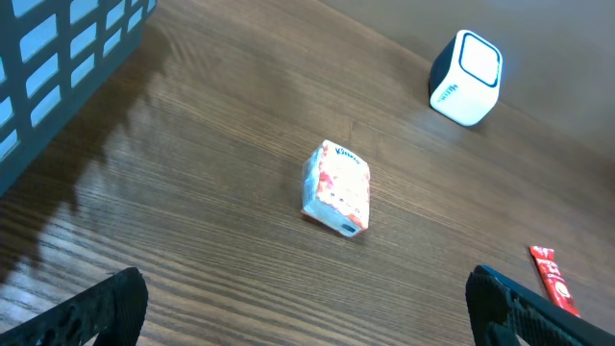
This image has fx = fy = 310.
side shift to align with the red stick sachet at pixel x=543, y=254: right 28 cm
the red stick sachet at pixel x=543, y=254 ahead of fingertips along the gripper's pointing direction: 22 cm
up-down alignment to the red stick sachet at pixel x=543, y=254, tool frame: down 18 cm
